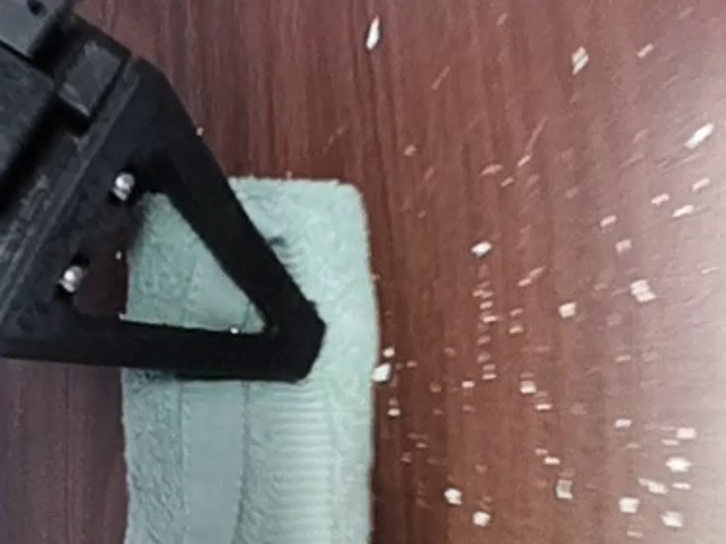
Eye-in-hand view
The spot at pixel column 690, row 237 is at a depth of 6 inches.
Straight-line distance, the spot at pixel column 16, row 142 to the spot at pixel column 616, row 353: 6 inches.
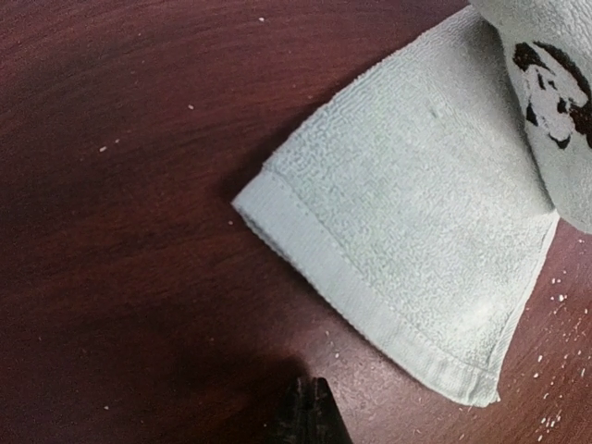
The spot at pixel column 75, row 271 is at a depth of 3 inches.
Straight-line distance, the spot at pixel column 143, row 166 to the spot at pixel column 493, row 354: 6 inches.
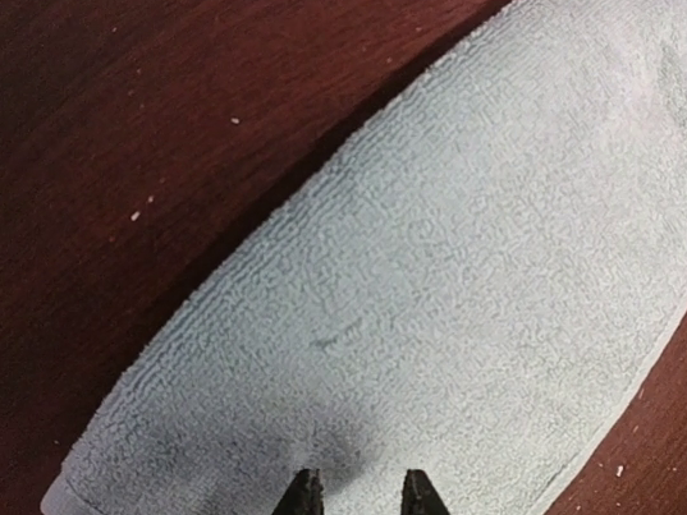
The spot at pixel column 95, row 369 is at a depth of 4 inches.
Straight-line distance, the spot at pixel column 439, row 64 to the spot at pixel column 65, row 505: 7 inches.
